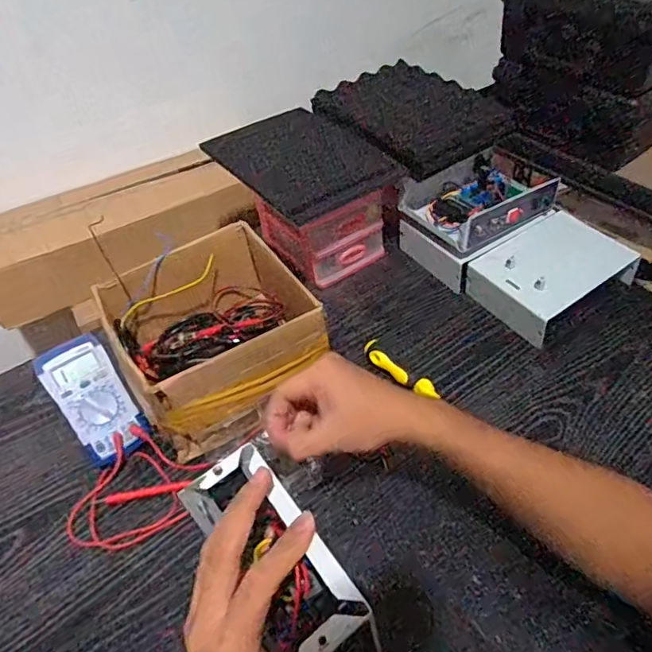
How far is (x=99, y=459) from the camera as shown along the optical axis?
608 millimetres

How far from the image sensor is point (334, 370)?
1.546ft

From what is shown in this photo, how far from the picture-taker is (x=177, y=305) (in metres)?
0.72

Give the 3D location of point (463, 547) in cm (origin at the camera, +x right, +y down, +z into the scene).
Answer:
(13.5, 21.3, 51.7)

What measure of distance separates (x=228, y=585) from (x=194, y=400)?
0.26 m

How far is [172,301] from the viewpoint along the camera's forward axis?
718mm

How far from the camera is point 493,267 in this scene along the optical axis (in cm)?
69.2

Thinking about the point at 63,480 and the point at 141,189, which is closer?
the point at 63,480

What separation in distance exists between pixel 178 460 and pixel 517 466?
0.37m

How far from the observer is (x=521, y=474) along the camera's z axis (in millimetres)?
446

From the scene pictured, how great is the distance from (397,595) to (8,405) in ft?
1.74

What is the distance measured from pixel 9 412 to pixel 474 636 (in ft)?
1.95

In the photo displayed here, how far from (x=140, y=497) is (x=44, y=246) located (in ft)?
1.80

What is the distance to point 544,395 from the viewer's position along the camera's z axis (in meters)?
0.68

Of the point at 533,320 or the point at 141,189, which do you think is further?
the point at 141,189

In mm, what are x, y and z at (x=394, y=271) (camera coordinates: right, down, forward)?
(105, -83, 780)

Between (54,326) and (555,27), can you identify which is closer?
(555,27)

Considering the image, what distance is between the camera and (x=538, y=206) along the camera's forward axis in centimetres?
75.1

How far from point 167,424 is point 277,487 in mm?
243

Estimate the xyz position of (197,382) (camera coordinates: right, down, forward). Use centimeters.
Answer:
(-13.0, 5.6, 56.4)

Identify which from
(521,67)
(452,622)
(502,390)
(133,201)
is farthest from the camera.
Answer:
(133,201)

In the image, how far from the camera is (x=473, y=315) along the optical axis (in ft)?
2.41

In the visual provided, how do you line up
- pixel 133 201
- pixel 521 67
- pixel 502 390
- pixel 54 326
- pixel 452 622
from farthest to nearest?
pixel 54 326, pixel 133 201, pixel 521 67, pixel 502 390, pixel 452 622
